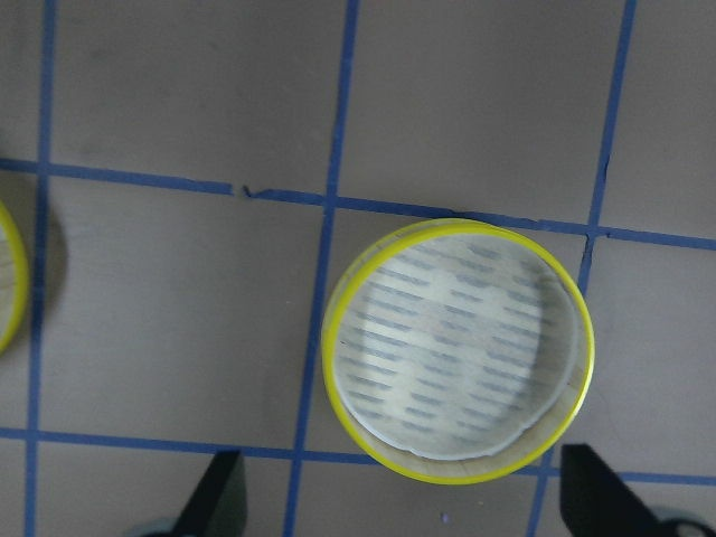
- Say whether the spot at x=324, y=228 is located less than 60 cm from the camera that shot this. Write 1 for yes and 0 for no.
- 1
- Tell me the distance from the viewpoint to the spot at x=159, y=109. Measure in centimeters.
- About 42.3 cm from the camera.
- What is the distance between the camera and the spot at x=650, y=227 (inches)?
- Depth: 18.5 in.
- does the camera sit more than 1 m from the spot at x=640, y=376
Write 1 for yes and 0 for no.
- 0
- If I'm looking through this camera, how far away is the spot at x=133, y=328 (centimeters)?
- Around 45.3 cm.
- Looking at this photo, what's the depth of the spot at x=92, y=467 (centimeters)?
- The camera is 47.3 cm from the spot at x=92, y=467.
